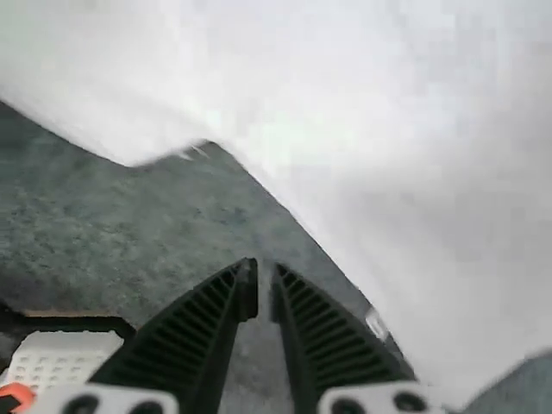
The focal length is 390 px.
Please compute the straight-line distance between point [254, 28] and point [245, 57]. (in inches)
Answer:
0.4 in.
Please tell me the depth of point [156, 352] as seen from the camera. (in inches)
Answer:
3.4 in.
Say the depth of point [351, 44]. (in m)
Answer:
0.156 m.
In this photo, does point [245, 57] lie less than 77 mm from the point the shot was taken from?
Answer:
No.
